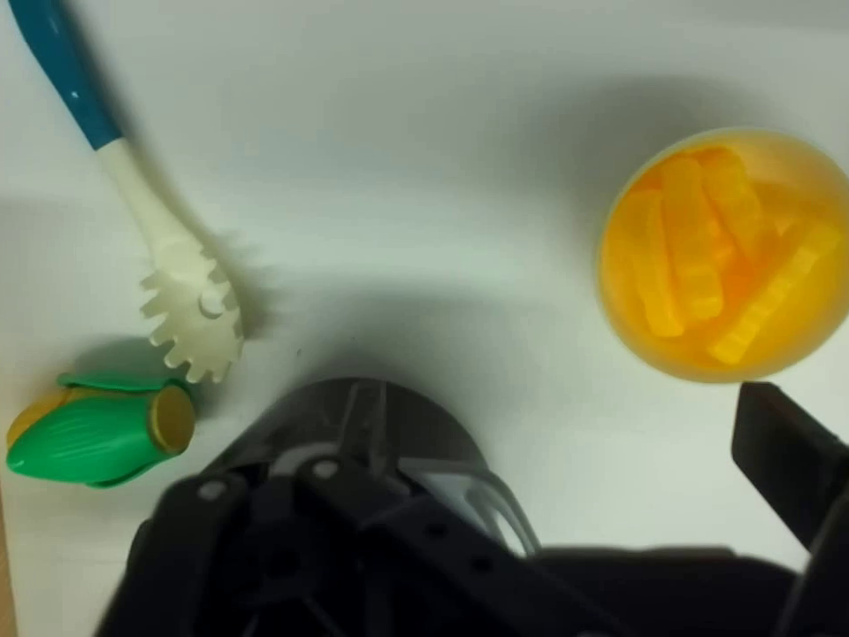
Q: Starting from the middle of the photo, should the arm slide left or right to avoid the yellow-orange bowl at (822, 189)?
A: right
B: left
A: B
Q: For someone facing the lens head-on, which arm, right or left, would have to reach across their body to touch the green corn toy?
A: left
B: right
A: A
